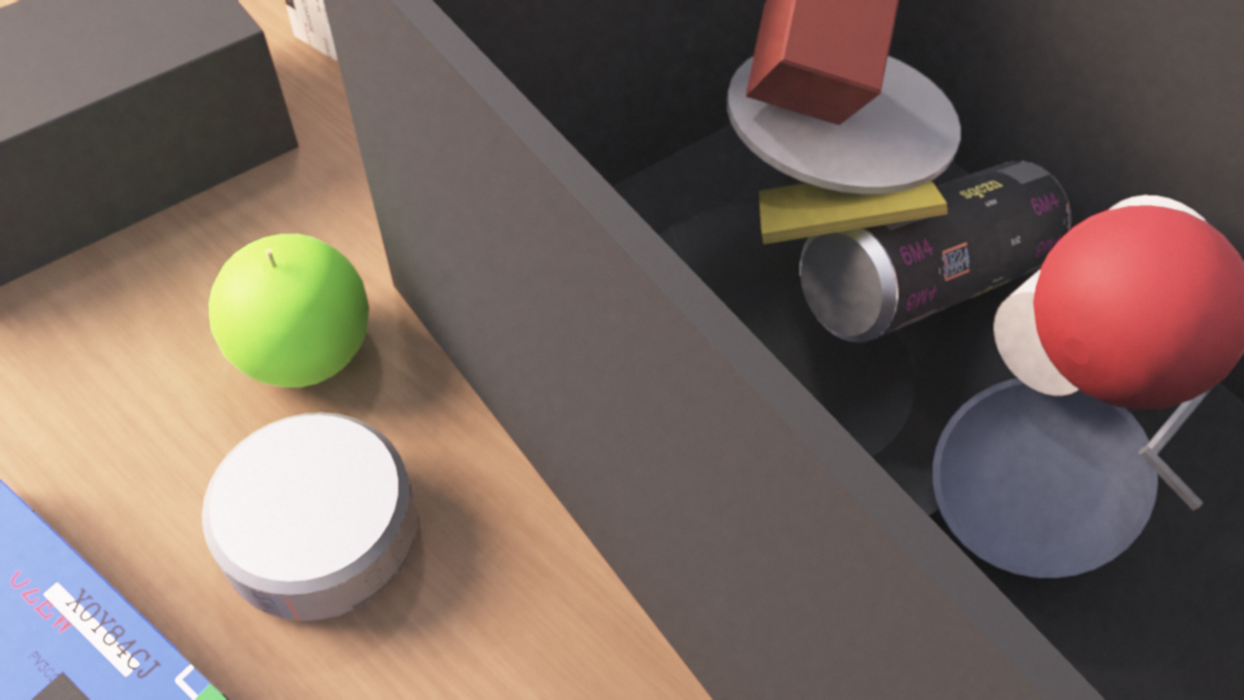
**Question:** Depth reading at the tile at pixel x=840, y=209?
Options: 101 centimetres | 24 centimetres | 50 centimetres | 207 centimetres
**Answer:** 50 centimetres

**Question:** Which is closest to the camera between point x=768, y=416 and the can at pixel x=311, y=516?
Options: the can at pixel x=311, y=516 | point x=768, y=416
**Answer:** point x=768, y=416

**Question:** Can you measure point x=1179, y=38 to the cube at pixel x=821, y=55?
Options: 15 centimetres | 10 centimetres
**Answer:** 15 centimetres

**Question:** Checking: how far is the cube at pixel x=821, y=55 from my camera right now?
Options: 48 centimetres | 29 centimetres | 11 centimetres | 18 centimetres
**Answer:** 48 centimetres

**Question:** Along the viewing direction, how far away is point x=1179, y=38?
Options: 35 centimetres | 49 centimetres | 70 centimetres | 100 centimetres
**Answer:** 49 centimetres

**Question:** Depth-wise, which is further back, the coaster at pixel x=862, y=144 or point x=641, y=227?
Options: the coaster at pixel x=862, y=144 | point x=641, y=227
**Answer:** the coaster at pixel x=862, y=144

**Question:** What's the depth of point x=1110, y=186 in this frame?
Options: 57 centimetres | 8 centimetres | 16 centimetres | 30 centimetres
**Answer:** 57 centimetres

